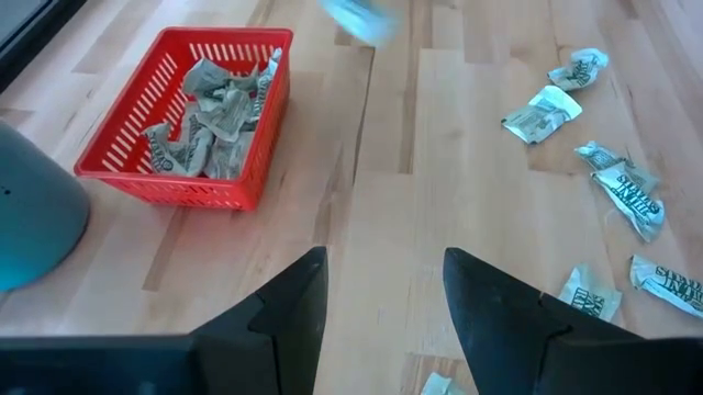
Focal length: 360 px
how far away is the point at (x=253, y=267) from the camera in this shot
241 millimeters.

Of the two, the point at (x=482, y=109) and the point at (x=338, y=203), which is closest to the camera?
The point at (x=338, y=203).

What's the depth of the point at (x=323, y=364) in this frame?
207 millimeters.

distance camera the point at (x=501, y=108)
304 millimeters.

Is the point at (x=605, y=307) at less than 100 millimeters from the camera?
No.

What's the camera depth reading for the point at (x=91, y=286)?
238 millimeters.

